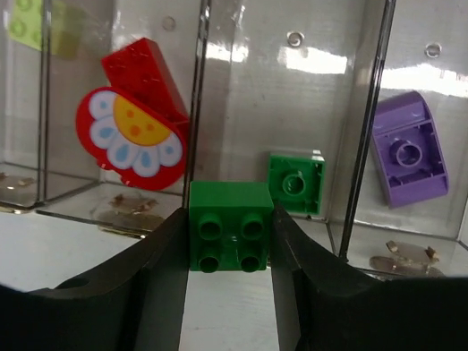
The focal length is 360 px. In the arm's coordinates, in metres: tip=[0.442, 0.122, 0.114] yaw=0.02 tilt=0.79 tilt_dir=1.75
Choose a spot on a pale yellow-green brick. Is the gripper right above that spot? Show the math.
Pale yellow-green brick: pixel (31, 18)
Spot straight below the gripper: (231, 213)
Offset right in the picture ≈ -0.133 m
Offset up in the picture ≈ 0.105 m
Picture right, in the arm's axes = (cos(yaw), sin(yaw)) = (cos(0.02), sin(0.02)) = (1.000, 0.020)
Picture up, in the arm's axes = (-sin(yaw), cos(yaw)) = (-0.020, 1.000)
Move = offset right × picture right + offset up × picture up = -0.133 × (1.000, 0.020) + 0.105 × (-0.020, 1.000) = (-0.135, 0.102) m
Goal = tip + move = (0.442, 0.122) + (-0.135, 0.102) = (0.307, 0.224) m
Distance to move = √((-0.135)² + 0.102²) = 0.169 m
Lined up (within 0.02 m)? 0.169 ≥ 0.02, so no
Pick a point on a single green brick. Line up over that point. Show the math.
Single green brick: pixel (229, 224)
Spot straight below the gripper: (231, 213)
Offset right in the picture ≈ 0.002 m
Offset up in the picture ≈ 0.000 m
Picture right, in the arm's axes = (cos(yaw), sin(yaw)) = (cos(0.02), sin(0.02)) = (1.000, 0.020)
Picture up, in the arm's axes = (-sin(yaw), cos(yaw)) = (-0.020, 1.000)
Move = offset right × picture right + offset up × picture up = 0.002 × (1.000, 0.020) + 0.000 × (-0.020, 1.000) = (0.002, 0.000) m
Goal = tip + move = (0.442, 0.122) + (0.002, 0.000) = (0.444, 0.122) m
Distance to move = √(0.002² + 0.000²) = 0.002 m
Lined up before moving (within 0.02 m)? 0.002 < 0.02, so yes
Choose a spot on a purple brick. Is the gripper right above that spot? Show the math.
Purple brick: pixel (410, 148)
Spot straight below the gripper: (231, 213)
Offset right in the picture ≈ 0.088 m
Offset up in the picture ≈ 0.024 m
Picture right, in the arm's axes = (cos(yaw), sin(yaw)) = (cos(0.02), sin(0.02)) = (1.000, 0.020)
Picture up, in the arm's axes = (-sin(yaw), cos(yaw)) = (-0.020, 1.000)
Move = offset right × picture right + offset up × picture up = 0.088 × (1.000, 0.020) + 0.024 × (-0.020, 1.000) = (0.088, 0.026) m
Goal = tip + move = (0.442, 0.122) + (0.088, 0.026) = (0.530, 0.148) m
Distance to move = √(0.088² + 0.026²) = 0.092 m
Lined up (within 0.02 m)? 0.092 ≥ 0.02, so no
